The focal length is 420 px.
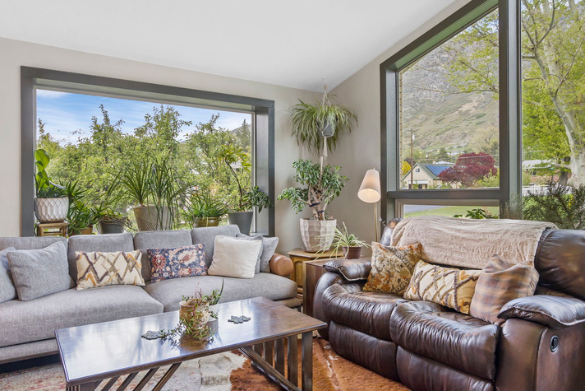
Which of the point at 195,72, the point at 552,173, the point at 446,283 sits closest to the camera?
the point at 446,283

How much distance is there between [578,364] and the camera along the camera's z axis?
83.9 inches

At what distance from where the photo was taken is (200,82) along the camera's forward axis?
4.37 meters

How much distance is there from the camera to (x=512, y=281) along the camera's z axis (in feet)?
7.71

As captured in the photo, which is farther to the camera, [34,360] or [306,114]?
[306,114]

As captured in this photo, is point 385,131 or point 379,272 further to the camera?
point 385,131

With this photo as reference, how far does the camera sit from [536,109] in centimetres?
339

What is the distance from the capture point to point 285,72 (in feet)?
15.3

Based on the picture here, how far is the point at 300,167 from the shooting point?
4.64 meters

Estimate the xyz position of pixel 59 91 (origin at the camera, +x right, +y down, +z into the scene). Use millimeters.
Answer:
(-2144, -952, 3807)

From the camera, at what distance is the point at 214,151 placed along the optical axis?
467 centimetres

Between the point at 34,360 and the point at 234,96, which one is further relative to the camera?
the point at 234,96

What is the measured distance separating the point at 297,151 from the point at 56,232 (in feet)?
8.90

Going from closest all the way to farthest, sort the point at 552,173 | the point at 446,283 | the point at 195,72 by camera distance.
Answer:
the point at 446,283
the point at 552,173
the point at 195,72

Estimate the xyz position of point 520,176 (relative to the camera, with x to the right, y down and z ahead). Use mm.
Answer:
(1863, -155, 3445)

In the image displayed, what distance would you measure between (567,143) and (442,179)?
3.64 ft

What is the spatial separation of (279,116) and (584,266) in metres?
3.42

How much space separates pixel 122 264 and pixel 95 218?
2.49 feet

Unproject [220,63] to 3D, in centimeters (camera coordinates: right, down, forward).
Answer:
(-74, -134, 426)

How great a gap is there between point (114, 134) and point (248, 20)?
1696mm

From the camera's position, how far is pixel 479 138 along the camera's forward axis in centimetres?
375

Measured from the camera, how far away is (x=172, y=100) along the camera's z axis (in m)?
4.34

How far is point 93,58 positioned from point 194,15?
1090 mm
